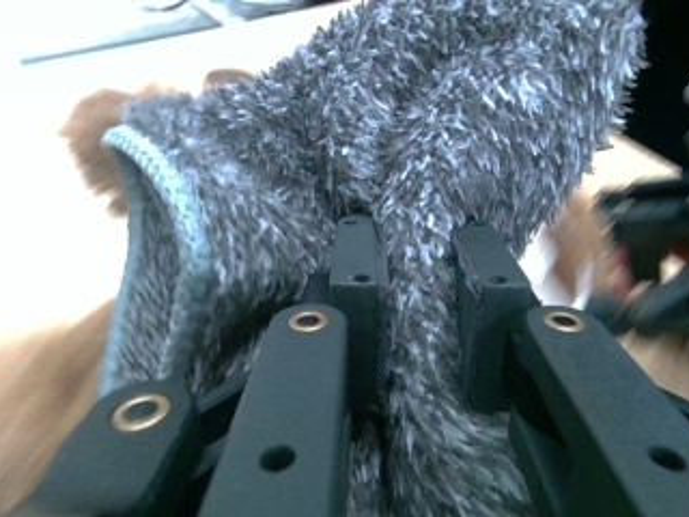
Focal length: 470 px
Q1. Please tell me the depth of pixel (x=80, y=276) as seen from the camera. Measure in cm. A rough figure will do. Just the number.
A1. 27

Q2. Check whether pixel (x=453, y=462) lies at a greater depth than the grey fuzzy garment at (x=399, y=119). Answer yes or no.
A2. No.

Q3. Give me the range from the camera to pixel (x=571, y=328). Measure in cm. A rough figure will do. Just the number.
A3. 7

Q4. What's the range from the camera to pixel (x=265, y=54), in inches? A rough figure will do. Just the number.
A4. 18

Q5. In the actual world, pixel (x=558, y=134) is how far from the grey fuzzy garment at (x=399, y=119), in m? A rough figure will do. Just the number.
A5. 0.04

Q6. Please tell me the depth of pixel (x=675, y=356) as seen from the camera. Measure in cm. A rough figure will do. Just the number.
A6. 26

